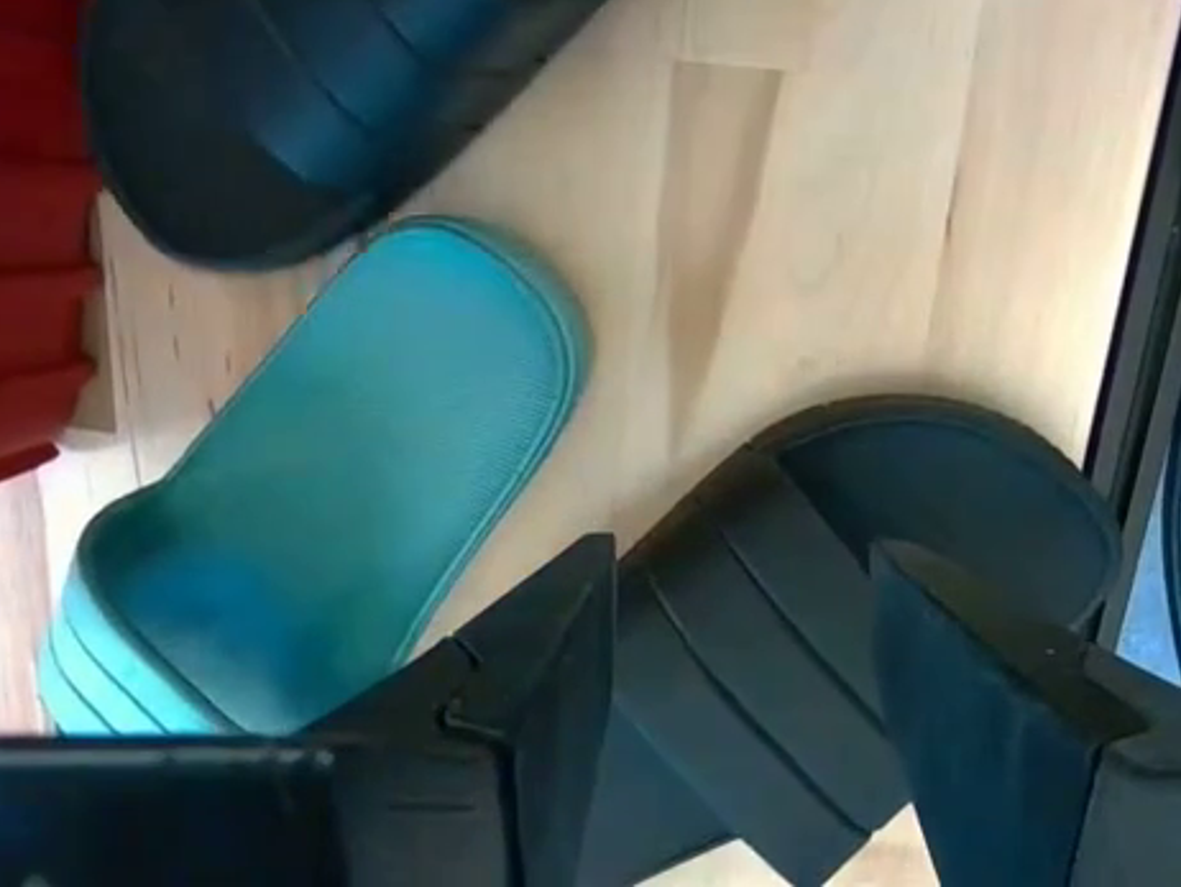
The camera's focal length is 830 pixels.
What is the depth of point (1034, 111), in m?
0.228
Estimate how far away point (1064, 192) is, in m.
0.233
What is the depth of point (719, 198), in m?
0.244
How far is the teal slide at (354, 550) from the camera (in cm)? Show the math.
True size ~ 9.1 cm
Edges: (217, 415), (428, 623)
Size in pixels = sqrt((428 - 217)**2 + (623 - 415)**2) = 296 px
Depth = focal length * true size / size in pixels = 830 * 9.1 / 296 = 25.5 cm
